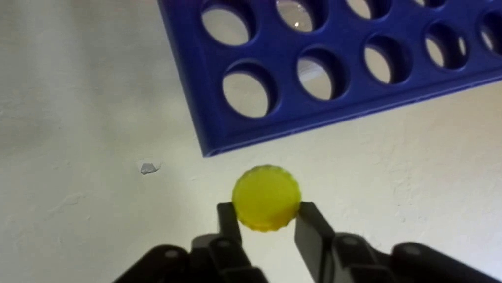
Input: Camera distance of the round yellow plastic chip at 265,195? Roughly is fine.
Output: 159 mm.
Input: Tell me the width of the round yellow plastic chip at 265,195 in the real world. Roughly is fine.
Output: 30 mm.
